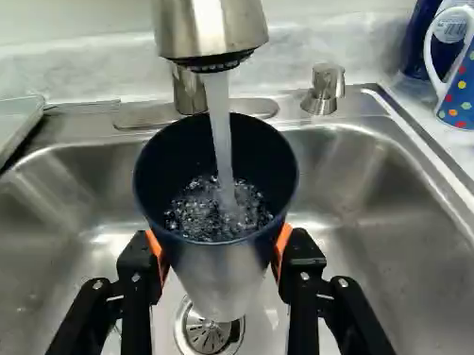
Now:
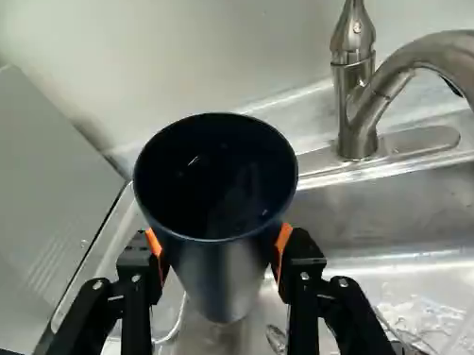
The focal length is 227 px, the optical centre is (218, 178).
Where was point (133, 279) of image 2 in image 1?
on the gripper
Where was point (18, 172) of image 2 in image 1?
out of view
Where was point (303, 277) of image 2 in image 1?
on the gripper
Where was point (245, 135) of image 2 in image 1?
moved
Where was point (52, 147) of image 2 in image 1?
out of view
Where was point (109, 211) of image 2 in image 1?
out of view
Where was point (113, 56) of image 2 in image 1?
out of view
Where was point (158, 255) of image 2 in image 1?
on the gripper
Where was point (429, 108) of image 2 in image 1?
[269, 83]
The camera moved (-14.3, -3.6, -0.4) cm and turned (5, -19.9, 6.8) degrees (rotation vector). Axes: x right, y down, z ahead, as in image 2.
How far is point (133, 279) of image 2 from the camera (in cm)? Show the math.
In image 1: it moves with the camera, so can't triangulate
Depth by eye ≈ 12.0 cm
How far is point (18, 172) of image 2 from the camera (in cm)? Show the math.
In image 1: out of view, so can't triangulate
Depth by eye ≈ 33.9 cm
